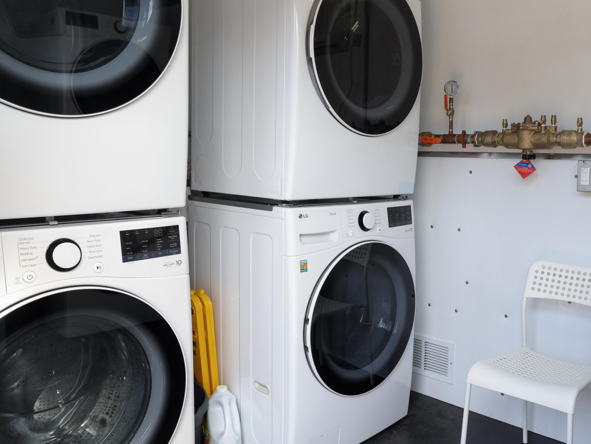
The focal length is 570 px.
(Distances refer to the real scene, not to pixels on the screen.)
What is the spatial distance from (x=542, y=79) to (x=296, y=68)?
42.0 inches

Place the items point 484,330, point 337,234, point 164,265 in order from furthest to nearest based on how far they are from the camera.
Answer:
point 484,330 > point 337,234 > point 164,265

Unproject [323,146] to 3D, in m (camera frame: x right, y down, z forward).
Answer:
(0.11, -0.26, 2.00)

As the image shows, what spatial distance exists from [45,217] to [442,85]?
1819mm

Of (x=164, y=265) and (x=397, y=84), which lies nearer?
(x=164, y=265)

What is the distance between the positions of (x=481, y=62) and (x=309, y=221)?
1130 millimetres

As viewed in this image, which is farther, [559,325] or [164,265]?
[559,325]

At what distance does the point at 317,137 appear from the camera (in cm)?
197

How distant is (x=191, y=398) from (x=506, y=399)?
1.46 meters

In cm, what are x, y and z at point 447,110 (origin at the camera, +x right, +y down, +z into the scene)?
(70, -51, 254)

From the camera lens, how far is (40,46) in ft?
4.61

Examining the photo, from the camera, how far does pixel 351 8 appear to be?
2036 mm

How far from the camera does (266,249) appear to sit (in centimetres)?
203

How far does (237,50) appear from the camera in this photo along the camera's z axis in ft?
6.89

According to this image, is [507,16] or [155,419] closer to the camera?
[155,419]

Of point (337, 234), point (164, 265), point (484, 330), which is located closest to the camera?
point (164, 265)

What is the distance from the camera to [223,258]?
2.25 meters

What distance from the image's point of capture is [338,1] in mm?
1981

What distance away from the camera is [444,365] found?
2.66m

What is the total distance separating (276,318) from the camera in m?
2.01

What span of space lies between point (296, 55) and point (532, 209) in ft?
3.86

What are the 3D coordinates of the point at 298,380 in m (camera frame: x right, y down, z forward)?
(0.02, 0.55, 2.01)

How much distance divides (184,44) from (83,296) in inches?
28.3
